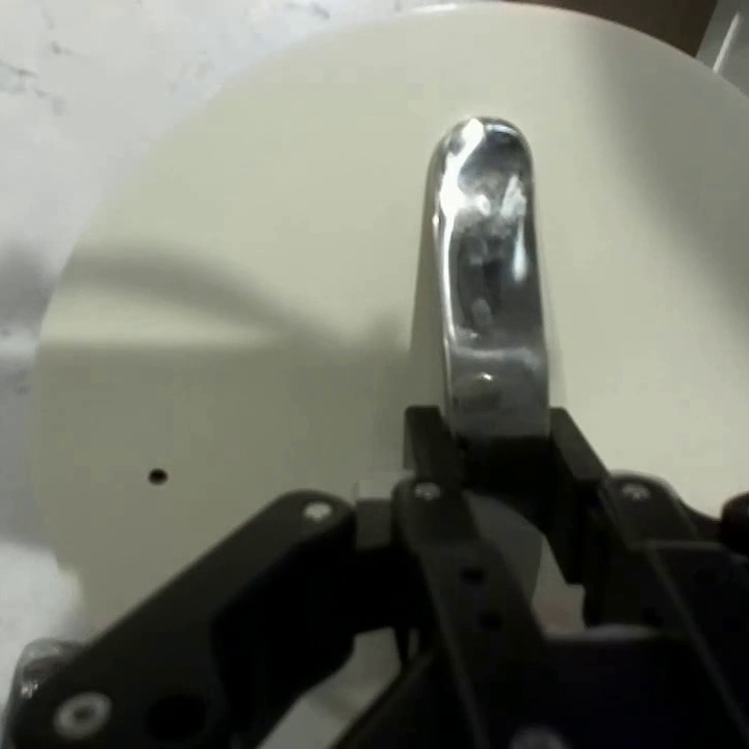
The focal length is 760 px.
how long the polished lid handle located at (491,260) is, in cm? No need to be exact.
Approx. 6 centimeters.
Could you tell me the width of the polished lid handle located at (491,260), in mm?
Approx. 20 millimeters.
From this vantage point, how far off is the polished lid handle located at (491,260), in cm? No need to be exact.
Approx. 15 centimeters.
